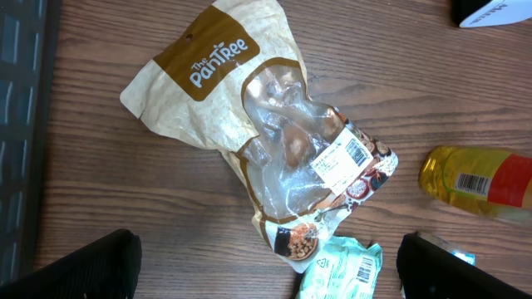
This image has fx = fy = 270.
What's the straight-line gap from fingertip to the mint-green pack at <344, 268>?
a. 8 in
b. 20 in
c. 12 in
a.
tell me up or down in the wrist image to point at the snack bag at <217, 95>
a. up
b. down
a.
How far does the TCP still need to travel forward to reach the level of the snack bag at <217, 95>?
5 in.
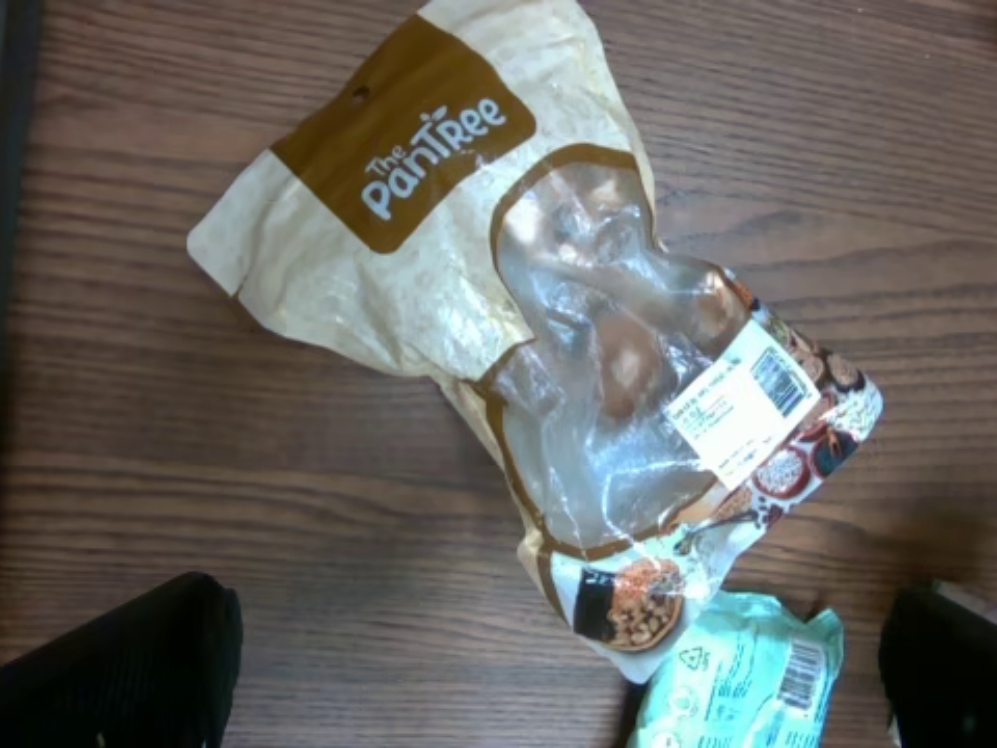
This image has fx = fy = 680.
What's the straight-line gap from fingertip to the little green packet at <744, 678>?
a. 8 in
b. 2 in
c. 4 in
d. 1 in
a.
tell me up or down in the wrist image to point at the snack bag at <430, 239>
a. up
b. down
a.
How far does the TCP still need to travel forward to reach the level of the white barcode label at <734, 414>?
a. 3 in
b. 10 in
c. 20 in
d. 5 in
d.
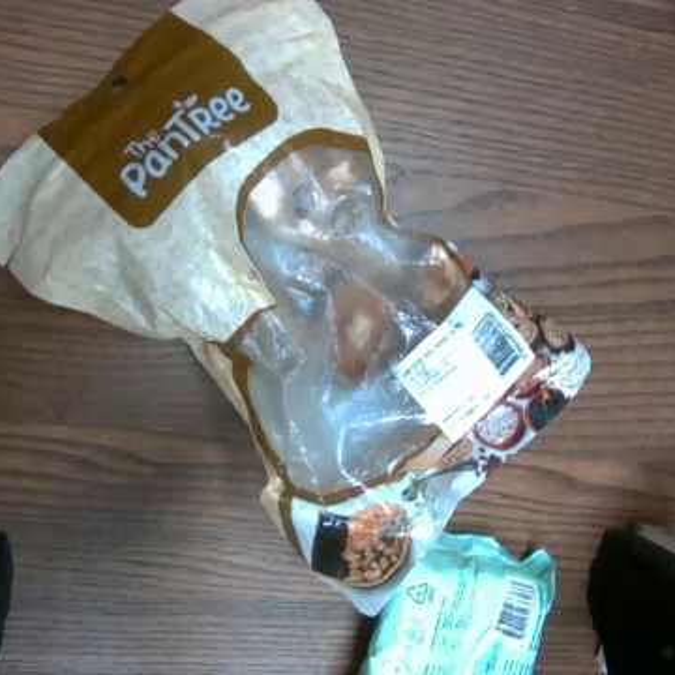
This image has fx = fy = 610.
What's the straight-line gap from fingertip to the snack bag at <177, 214>?
a. 9 in
b. 5 in
b.
tell me up or down in the wrist image to point at the little green packet at <465, 612>
a. down
b. up
a.
How far does the TCP still need to travel forward to reach the level of the white barcode label at <456, 374>?
a. 11 in
b. 5 in
c. 22 in
b.
